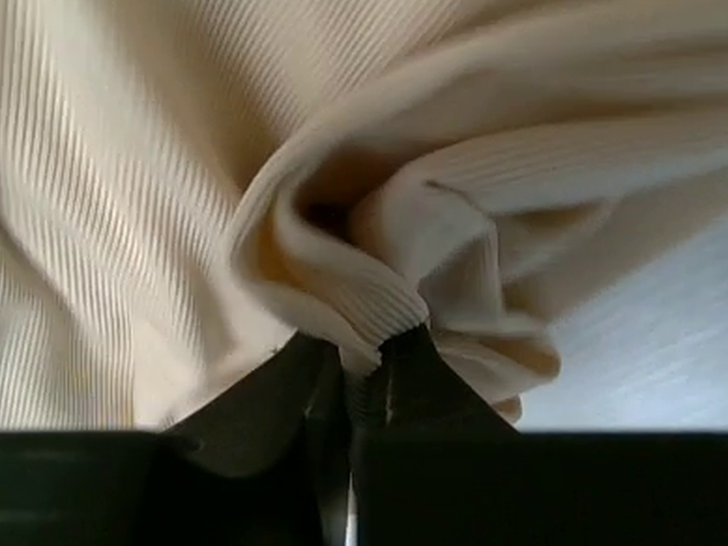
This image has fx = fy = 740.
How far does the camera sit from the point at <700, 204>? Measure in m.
0.122 m.

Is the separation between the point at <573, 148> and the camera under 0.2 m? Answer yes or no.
Yes.

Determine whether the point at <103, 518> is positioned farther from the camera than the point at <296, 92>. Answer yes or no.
No.

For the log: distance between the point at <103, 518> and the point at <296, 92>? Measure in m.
0.082 m.

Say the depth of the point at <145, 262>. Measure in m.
0.125 m.

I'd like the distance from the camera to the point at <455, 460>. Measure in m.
0.034 m.

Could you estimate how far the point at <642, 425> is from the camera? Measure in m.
0.185 m.

